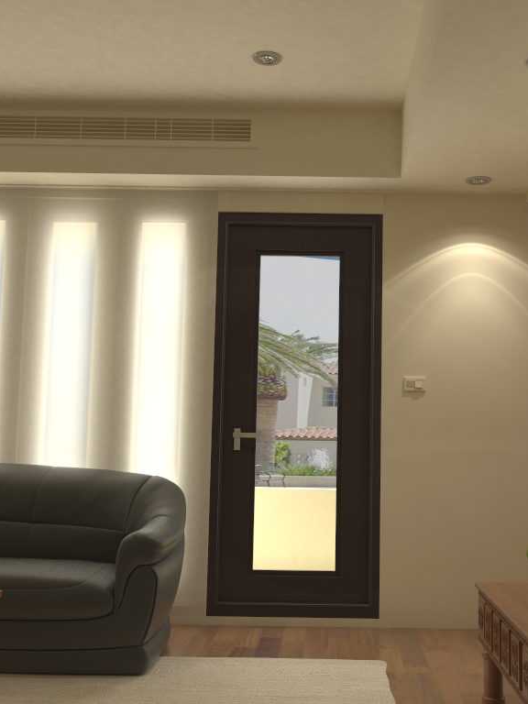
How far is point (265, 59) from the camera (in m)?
4.08
